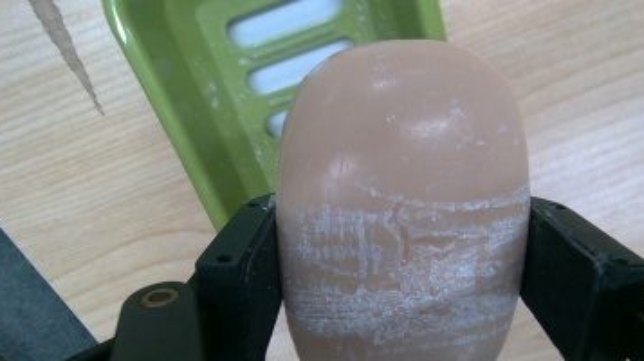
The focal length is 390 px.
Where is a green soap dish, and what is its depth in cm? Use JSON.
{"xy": [224, 55], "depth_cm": 14.1}
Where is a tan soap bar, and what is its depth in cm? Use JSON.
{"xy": [401, 212], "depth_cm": 6.6}
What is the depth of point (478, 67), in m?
0.072
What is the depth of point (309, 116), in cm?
6.8
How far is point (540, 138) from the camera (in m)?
0.166
